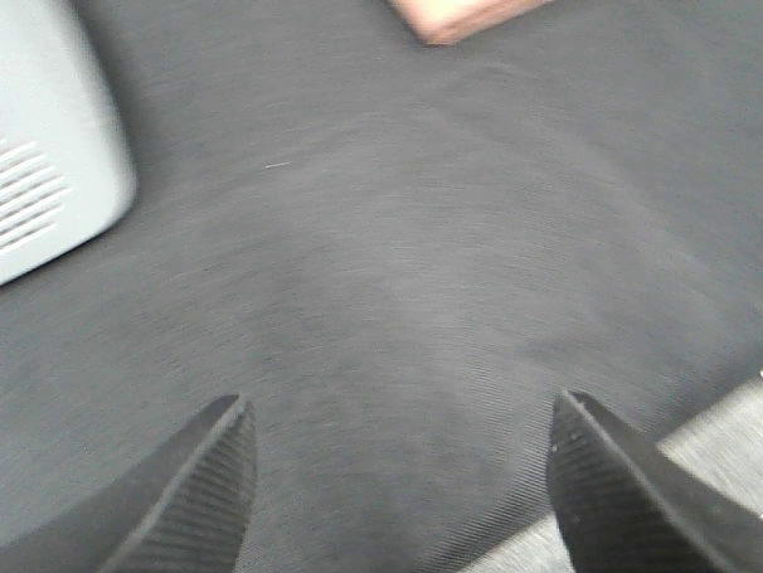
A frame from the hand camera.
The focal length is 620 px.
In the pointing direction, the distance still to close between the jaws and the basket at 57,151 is 24.6 centimeters.
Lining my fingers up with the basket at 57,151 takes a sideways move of 18.5 centimeters left.
